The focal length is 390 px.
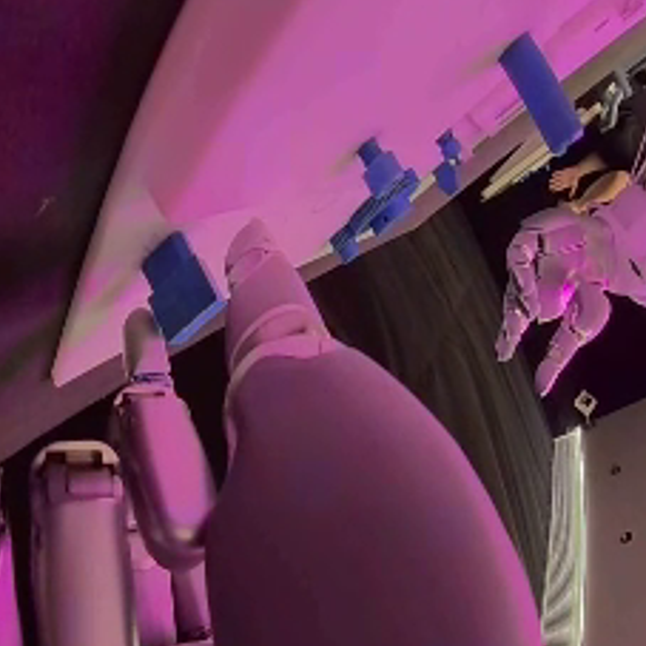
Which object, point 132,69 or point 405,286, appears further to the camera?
point 405,286

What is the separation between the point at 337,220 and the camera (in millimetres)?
264

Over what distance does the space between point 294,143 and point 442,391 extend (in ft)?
4.140

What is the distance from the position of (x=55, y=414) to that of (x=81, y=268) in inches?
6.01

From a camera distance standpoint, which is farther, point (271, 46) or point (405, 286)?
point (405, 286)

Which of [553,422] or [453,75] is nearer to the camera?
[453,75]

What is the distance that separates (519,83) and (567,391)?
3584mm

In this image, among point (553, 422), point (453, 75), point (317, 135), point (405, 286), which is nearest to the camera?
point (317, 135)

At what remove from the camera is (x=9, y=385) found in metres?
0.124

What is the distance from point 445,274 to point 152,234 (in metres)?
1.856

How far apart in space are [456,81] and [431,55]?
0.142 feet

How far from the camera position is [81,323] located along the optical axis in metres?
0.123

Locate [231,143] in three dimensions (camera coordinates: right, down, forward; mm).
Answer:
(-18, -31, 78)

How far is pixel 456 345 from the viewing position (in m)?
1.579

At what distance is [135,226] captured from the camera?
10.2cm

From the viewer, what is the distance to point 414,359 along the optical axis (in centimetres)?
117.0

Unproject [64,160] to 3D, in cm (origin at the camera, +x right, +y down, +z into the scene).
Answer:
(-5.4, -3.1, 6.9)

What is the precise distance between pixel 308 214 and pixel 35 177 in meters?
0.148

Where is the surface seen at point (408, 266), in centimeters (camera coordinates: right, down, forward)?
(32.2, -17.5, 145.5)

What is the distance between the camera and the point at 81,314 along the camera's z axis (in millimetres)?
119

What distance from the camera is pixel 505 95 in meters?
0.224

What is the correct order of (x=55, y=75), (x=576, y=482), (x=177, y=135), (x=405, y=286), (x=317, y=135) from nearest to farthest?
(x=55, y=75)
(x=177, y=135)
(x=317, y=135)
(x=405, y=286)
(x=576, y=482)

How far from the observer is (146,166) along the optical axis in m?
0.081
